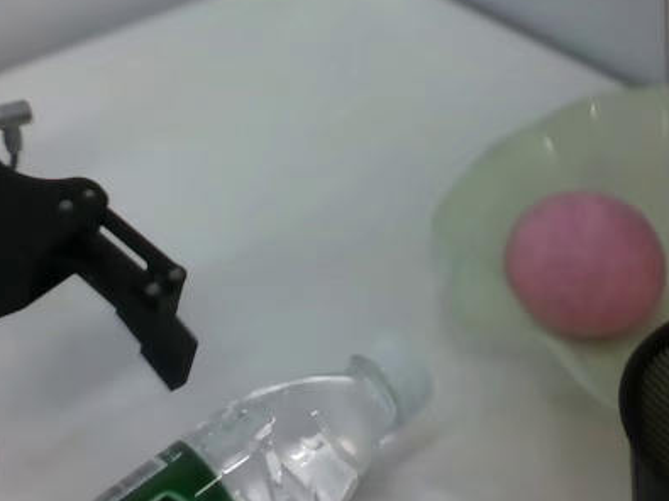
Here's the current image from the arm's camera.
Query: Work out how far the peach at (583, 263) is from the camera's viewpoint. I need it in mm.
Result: 422 mm
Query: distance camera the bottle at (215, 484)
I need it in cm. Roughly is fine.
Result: 36 cm
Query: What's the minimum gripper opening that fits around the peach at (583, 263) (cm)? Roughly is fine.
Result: 7 cm
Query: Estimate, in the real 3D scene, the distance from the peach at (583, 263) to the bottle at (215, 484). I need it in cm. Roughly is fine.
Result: 17 cm
